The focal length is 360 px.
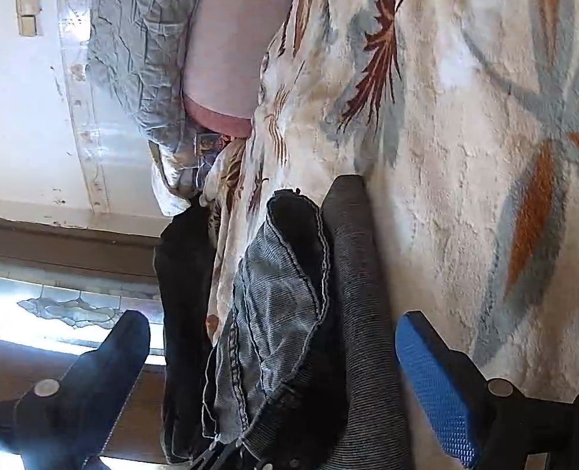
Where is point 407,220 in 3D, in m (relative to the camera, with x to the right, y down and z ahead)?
(0.060, -0.007, 0.175)

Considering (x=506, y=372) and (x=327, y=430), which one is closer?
(x=506, y=372)

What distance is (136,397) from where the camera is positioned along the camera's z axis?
1.192m

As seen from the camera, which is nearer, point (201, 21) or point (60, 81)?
point (201, 21)

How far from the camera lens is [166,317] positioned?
2.726 ft

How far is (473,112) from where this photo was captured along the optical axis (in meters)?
0.127

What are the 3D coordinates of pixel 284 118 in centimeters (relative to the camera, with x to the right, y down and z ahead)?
(-0.4, -11.6, 34.3)

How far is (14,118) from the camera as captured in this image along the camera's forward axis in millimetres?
997

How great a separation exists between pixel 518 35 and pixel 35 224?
1830 millimetres

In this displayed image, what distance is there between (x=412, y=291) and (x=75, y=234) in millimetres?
1662

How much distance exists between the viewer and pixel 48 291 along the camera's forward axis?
128.9 cm

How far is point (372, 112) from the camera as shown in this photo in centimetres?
22.6

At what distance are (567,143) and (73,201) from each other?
5.746 ft

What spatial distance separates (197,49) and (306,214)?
1.912 feet

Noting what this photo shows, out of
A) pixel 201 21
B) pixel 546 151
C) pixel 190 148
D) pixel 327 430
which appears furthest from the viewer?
pixel 190 148

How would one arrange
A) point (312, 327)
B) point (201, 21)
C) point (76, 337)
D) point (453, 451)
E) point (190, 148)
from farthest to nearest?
point (76, 337), point (190, 148), point (201, 21), point (312, 327), point (453, 451)

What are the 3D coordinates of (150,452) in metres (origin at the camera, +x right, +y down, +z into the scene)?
(-0.509, 0.835, 1.100)

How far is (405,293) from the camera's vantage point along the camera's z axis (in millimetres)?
169

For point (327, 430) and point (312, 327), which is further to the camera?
point (312, 327)

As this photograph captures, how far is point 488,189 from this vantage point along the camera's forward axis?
0.388ft

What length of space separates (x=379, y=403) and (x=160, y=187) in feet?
3.198

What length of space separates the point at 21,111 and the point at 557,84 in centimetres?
144.8

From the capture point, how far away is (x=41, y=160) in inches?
47.30
